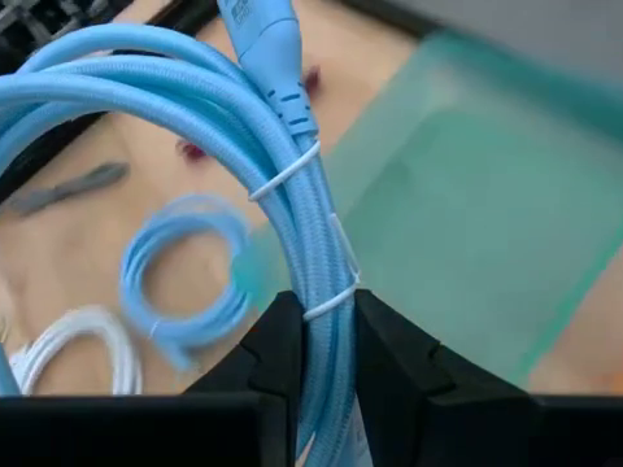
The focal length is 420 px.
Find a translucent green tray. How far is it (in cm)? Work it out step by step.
Location: (501, 169)
Edges: (382, 93), (609, 257)
Apparent size = sqrt((609 - 382)^2 + (257 - 93)^2) = 280 px
Real size ≈ 23.0 cm
Distance from the camera = focal length * real size / apparent size = 420 * 23.0 / 280 = 34.5 cm
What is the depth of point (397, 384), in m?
0.068
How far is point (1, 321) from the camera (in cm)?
45.6
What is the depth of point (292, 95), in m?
0.096
